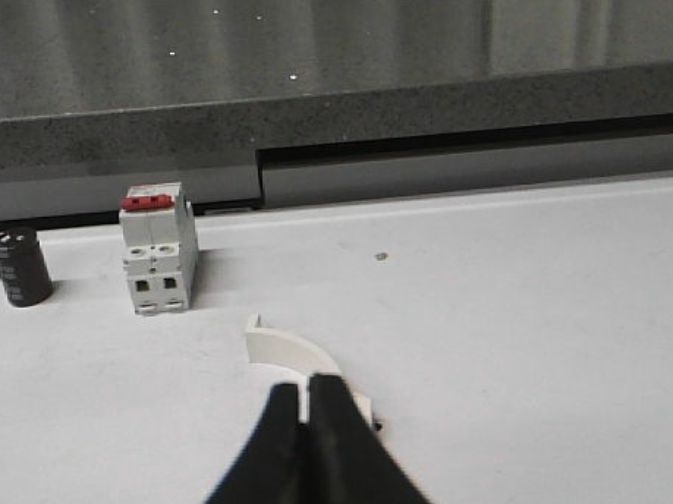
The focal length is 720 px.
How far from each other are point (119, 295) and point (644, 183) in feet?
1.337

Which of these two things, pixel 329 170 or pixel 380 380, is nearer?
pixel 380 380

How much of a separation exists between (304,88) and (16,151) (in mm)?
218

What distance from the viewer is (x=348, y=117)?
0.536 meters

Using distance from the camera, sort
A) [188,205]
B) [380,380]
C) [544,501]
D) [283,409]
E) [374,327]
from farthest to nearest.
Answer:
[188,205]
[374,327]
[380,380]
[544,501]
[283,409]

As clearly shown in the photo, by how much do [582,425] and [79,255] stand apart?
364mm

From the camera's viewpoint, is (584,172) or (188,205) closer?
(188,205)

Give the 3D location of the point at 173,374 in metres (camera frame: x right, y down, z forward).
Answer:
(-0.093, 0.070, 0.408)

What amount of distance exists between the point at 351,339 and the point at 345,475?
34.5 centimetres

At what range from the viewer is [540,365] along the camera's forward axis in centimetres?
39.9

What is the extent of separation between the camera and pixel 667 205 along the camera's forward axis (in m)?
0.547

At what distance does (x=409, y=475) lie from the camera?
1.110 ft

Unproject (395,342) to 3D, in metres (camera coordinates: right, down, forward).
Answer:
(0.034, 0.052, 0.423)

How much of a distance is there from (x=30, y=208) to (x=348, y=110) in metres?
0.264

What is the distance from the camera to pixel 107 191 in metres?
0.561

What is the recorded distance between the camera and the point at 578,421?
36.2 centimetres

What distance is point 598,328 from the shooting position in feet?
1.389

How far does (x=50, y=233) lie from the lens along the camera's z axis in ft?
1.855

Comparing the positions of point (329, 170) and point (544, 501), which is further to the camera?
point (329, 170)

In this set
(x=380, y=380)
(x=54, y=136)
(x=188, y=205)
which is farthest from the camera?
(x=54, y=136)

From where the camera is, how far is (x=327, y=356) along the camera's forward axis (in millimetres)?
383

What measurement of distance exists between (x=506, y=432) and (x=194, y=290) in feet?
0.741

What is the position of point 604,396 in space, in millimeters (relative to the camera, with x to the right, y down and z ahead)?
(135, 73, 376)
